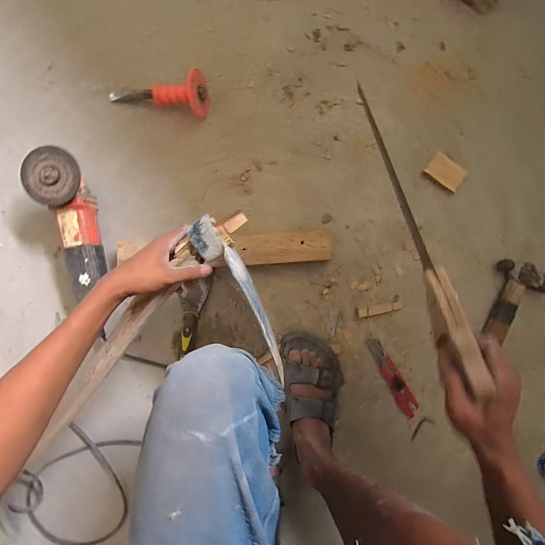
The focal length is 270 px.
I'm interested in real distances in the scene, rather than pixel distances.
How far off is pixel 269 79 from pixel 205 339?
0.54 meters

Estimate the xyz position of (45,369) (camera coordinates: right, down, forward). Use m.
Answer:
(-0.248, 0.106, 0.297)

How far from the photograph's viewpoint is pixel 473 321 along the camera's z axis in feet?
1.81

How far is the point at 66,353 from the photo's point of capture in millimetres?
314

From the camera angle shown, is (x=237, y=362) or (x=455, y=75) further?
(x=455, y=75)

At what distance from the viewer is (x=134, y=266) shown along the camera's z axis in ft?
1.19

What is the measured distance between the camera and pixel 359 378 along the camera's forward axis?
567mm

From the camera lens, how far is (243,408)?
0.27 meters

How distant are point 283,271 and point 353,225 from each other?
6.69 inches

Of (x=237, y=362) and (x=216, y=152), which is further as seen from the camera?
(x=216, y=152)

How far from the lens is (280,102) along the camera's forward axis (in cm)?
55.1

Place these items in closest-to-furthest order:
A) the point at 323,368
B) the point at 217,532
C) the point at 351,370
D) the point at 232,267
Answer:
1. the point at 217,532
2. the point at 232,267
3. the point at 323,368
4. the point at 351,370

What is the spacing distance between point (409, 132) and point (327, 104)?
0.588ft

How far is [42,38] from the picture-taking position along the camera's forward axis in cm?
54.3

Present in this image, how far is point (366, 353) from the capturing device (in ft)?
1.84

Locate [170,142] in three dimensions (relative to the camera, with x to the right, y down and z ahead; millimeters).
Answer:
(-208, -266, 555)

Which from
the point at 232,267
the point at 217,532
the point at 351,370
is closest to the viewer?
the point at 217,532

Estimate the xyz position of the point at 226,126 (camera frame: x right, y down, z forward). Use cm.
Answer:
(-9.3, -29.5, 54.9)

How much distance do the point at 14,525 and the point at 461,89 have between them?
125.3 centimetres

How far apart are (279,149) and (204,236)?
0.930 ft

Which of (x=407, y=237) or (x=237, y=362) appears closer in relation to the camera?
(x=237, y=362)

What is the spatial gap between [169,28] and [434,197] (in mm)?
633

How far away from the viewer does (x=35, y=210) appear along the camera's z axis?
1.814 feet
